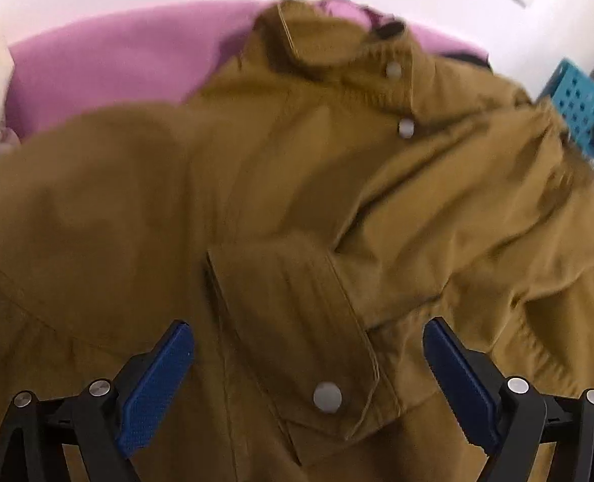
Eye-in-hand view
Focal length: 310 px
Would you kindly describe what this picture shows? A brown garment with round metallic-looking snaps and a flap lies spread out in front of two blue-padded gripper fingers, with something pink behind it and a bit of a blue perforated object at the right.
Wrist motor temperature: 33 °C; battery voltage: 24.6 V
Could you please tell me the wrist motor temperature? The wrist motor temperature is 33 °C.
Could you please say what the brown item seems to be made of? Woven fabric, possibly cotton
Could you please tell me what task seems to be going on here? The gripper seems to be getting ready to handle or pick up a brown garment.
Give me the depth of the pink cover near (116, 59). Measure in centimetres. The depth is 17.9 cm.
